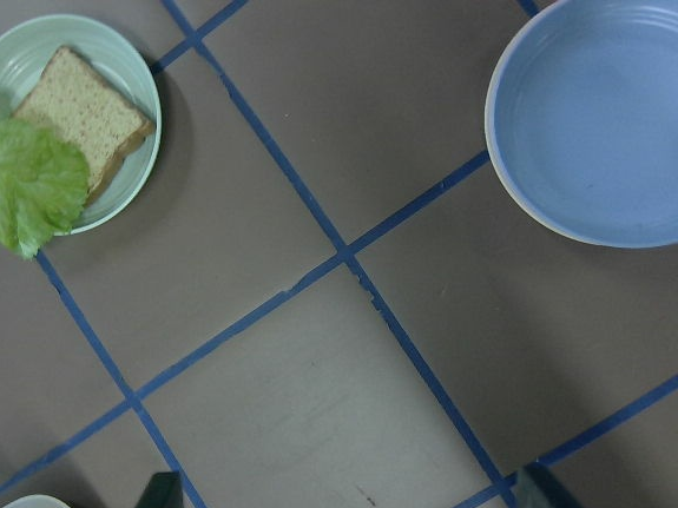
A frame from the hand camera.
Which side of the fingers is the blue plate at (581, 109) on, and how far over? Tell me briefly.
Approximately 21.4 centimeters right.
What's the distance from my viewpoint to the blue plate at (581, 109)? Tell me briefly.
I'd say 44.5 centimeters.
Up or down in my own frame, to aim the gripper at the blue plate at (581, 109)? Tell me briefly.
The gripper should go up.
